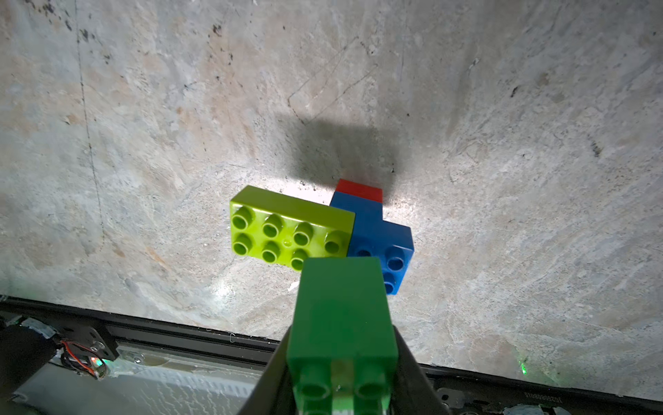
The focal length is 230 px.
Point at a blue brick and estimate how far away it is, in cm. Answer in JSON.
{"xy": [377, 230], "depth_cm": 11.9}
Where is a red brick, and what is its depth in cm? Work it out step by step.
Location: (358, 190)
Edge pixels: (337, 184), (382, 196)
Size in the image = √((382 − 337)² + (196 − 184)²) = 47 px
Actual size ≈ 3.2 cm
Distance from the camera = focal length × actual size / size in the image = 230 × 3.2 / 47 = 15.7 cm
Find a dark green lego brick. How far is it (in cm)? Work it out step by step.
Location: (343, 316)
Edge pixels: (289, 335), (395, 335)
Size in the image = 395 − 289 = 106 px
Actual size ≈ 3.1 cm
Distance from the camera = focal length × actual size / size in the image = 230 × 3.1 / 106 = 6.7 cm
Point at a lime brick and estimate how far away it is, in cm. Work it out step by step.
Location: (291, 222)
Edge pixels: (230, 217), (348, 247)
Size in the image = √((348 − 230)² + (247 − 217)²) = 122 px
Actual size ≈ 6.0 cm
Distance from the camera = focal length × actual size / size in the image = 230 × 6.0 / 122 = 11.3 cm
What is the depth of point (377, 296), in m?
0.079
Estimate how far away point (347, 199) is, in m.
0.143
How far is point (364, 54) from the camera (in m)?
0.133
